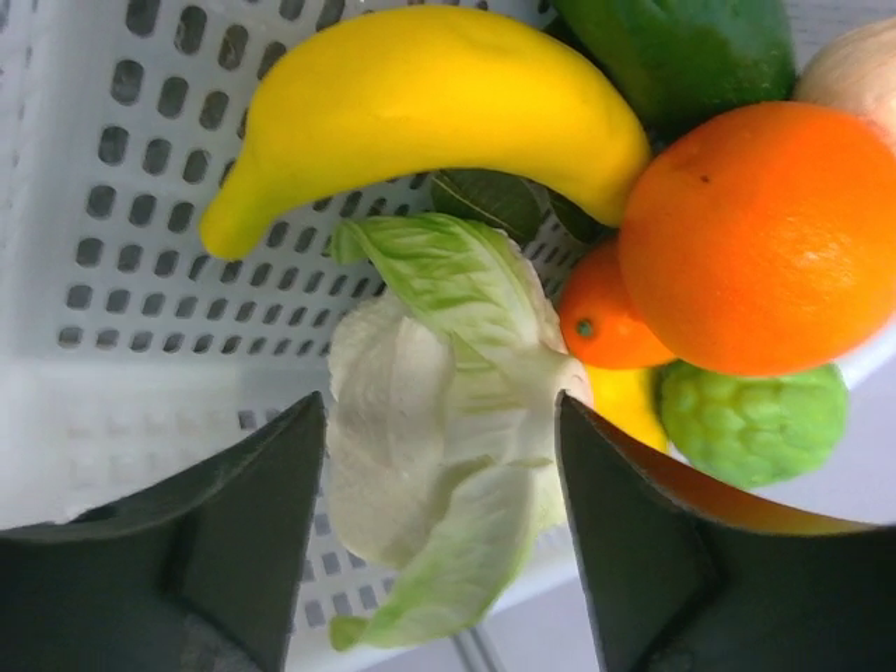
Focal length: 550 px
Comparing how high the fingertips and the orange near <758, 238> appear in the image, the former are lower.
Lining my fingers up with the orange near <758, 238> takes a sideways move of 7.7 centimetres right.
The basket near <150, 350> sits 9.9 centimetres from the gripper's fingertips.
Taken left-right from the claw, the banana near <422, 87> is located 0.3 centimetres left.
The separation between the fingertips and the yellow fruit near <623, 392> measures 13.1 centimetres.
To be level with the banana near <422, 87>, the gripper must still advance 3.8 centimetres.
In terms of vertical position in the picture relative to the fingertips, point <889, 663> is further down.
